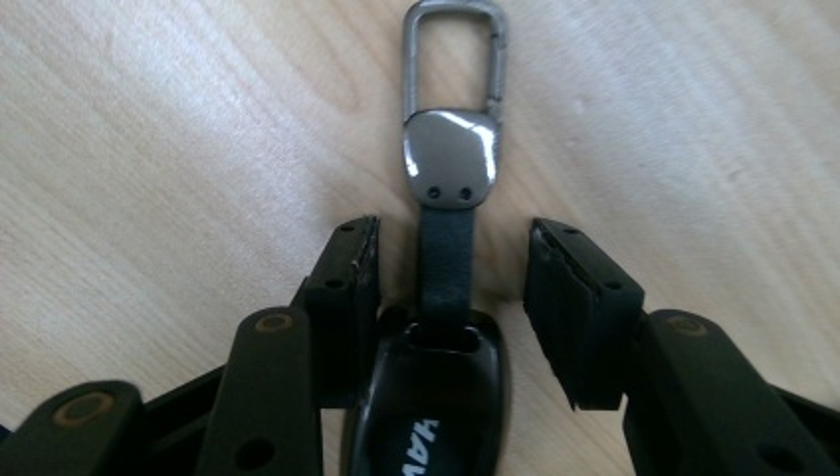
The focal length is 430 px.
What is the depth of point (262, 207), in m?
0.103
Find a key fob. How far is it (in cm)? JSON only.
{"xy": [426, 423], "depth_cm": 8.2}
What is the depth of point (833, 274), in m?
0.108
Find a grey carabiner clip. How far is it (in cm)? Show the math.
Pixel: (450, 135)
Opposite edges: (405, 102), (500, 106)
Span in the image = √((500 − 405)² + (106 − 102)²) = 95 px
True span ≈ 2.1 cm
Distance = focal length × true span ÷ span in the image = 430 × 2.1 ÷ 95 = 9.5 cm
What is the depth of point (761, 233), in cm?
10.5
